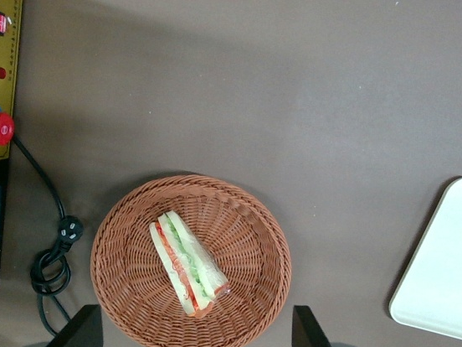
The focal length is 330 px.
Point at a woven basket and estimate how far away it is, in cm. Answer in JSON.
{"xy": [247, 328], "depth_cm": 51.3}
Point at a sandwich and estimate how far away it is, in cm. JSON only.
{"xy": [187, 262], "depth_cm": 43.1}
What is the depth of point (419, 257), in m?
0.529
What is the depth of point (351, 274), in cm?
54.0
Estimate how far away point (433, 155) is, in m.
0.487
